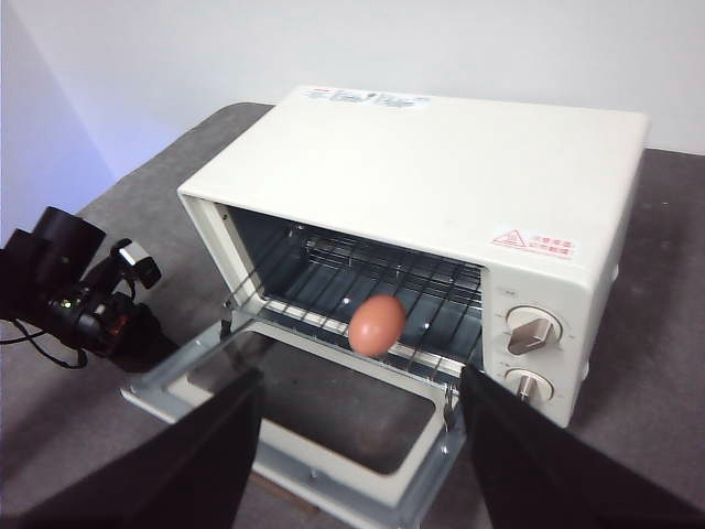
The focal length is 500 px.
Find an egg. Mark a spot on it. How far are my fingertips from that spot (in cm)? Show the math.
Where the fingertips would meet: pixel (365, 382), depth ≈ 12.3 cm
Egg: pixel (376, 327), depth ≈ 41.5 cm
Ahead = object depth − fingertip depth = 41.5 − 12.3 = 29.2 cm
Right of the fingertips ≈ 1.2 cm
Down from the fingertips ≈ 2.5 cm
Total distance = √(ahead² + right² + down²) = √(29.2² + 1.2² + 2.5²) = 29.3 cm
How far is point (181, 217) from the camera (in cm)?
78.5
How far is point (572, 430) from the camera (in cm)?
43.4
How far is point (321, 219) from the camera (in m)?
0.381
